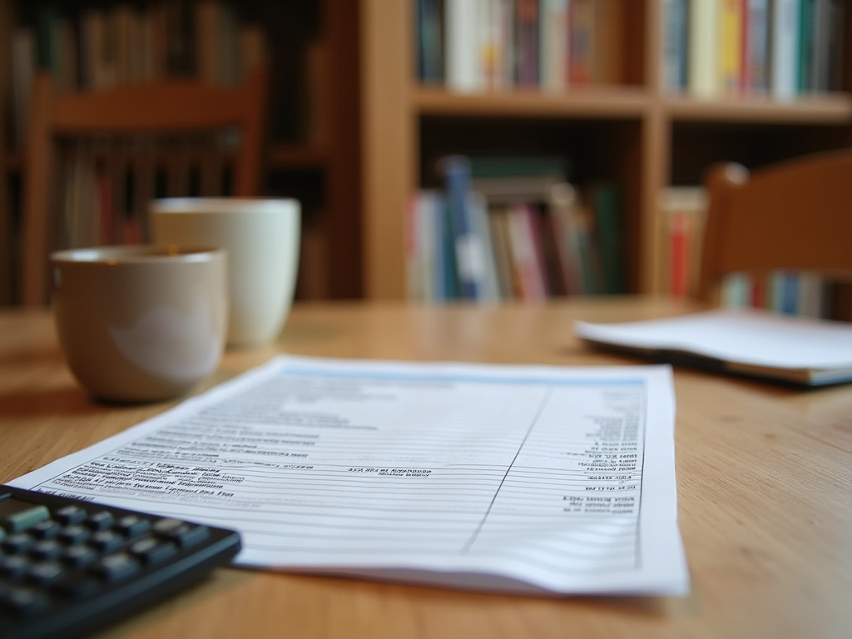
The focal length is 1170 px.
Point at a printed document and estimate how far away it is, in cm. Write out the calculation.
Location: (414, 473)
Edge pixels: (21, 478), (675, 488)
Size in pixels = √((675 - 21)² + (488 - 478)²) = 654 px
Real size ≈ 22.9 cm
Distance = focal length × real size / size in pixels = 1170 × 22.9 / 654 = 41.0 cm
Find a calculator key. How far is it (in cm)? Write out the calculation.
Location: (180, 532)
Edge pixels: (153, 527), (206, 537)
Size in pixels = √((206 - 153)² + (537 - 527)²) = 54 px
Real size ≈ 1.7 cm
Distance = focal length × real size / size in pixels = 1170 × 1.7 / 54 = 36.8 cm
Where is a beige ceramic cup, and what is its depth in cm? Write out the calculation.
Location: (141, 318)
Edge pixels: (54, 314), (225, 321)
Size in pixels = √((225 - 54)² + (321 - 314)²) = 171 px
Real size ≈ 7.1 cm
Distance = focal length × real size / size in pixels = 1170 × 7.1 / 171 = 48.6 cm
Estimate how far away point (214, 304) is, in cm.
49.7
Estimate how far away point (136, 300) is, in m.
0.477
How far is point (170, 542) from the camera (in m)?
0.355
